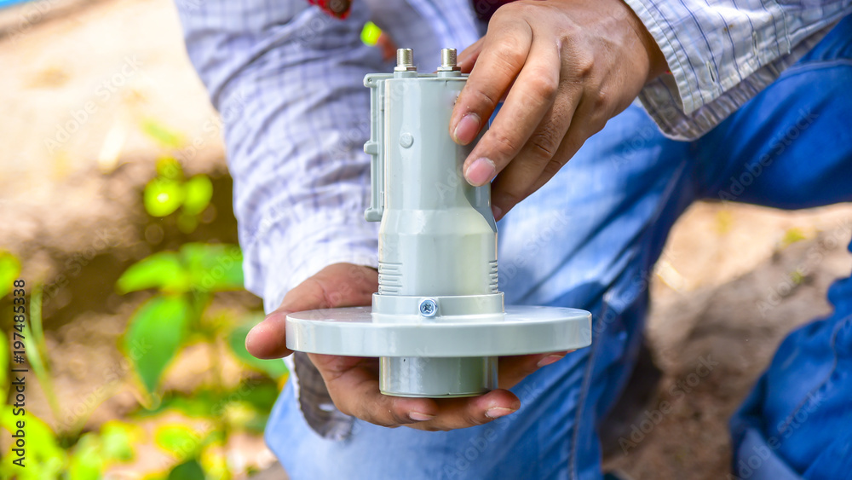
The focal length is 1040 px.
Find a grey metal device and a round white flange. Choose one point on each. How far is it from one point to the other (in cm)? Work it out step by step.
Grey metal device: pixel (432, 256), depth: about 55.3 cm
Round white flange: pixel (440, 334), depth: about 51.9 cm
Gap in the image plane: about 3.9 cm
Depth gap = 55.3 - 51.9 = 3.4 cm
Distance = sqrt(gap in the image plane^2 + depth gap^2) = sqrt(3.9^2 + 3.4^2) = 5.2 cm
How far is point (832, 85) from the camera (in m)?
0.752
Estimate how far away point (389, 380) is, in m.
0.564
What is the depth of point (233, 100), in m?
0.792
